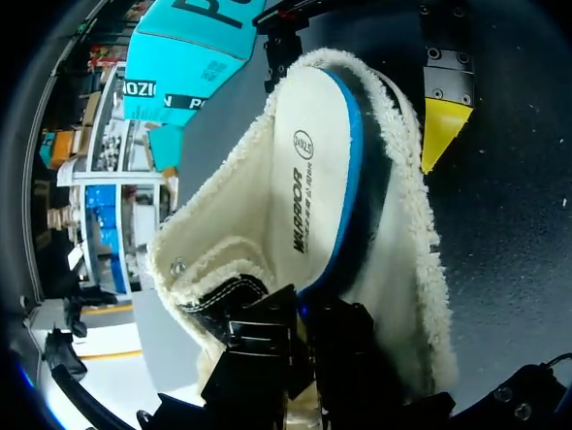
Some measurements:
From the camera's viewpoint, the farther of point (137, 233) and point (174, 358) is point (137, 233).
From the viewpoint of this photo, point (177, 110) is 12.3 inches away.
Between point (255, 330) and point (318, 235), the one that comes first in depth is point (255, 330).
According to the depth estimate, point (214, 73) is 8.6 inches from the camera.
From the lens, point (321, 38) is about 4.8 inches away.
